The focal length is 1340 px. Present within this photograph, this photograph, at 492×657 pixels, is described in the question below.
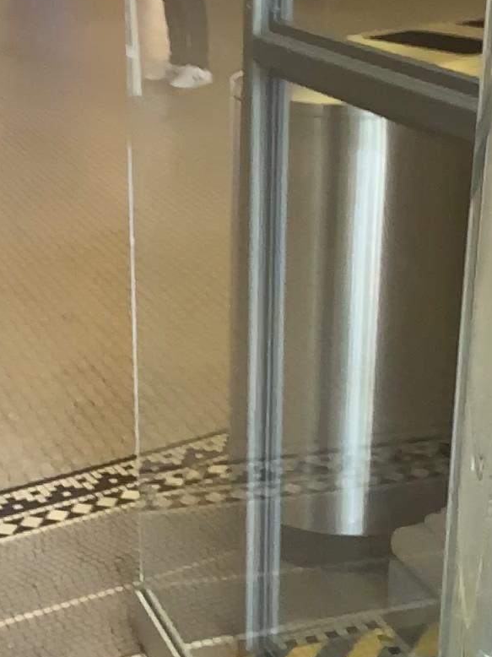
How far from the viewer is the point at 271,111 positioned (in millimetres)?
2141

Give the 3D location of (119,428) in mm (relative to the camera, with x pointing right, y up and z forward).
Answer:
(-326, -258, 3444)

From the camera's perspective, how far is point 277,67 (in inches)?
79.5

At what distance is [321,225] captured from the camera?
2.49 meters

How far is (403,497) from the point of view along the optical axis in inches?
108

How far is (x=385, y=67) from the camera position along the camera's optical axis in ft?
5.77

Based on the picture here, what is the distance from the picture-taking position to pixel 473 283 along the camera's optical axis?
1.15m

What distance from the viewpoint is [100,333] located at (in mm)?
4048

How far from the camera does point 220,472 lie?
3.25 metres

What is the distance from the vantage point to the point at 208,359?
3870mm
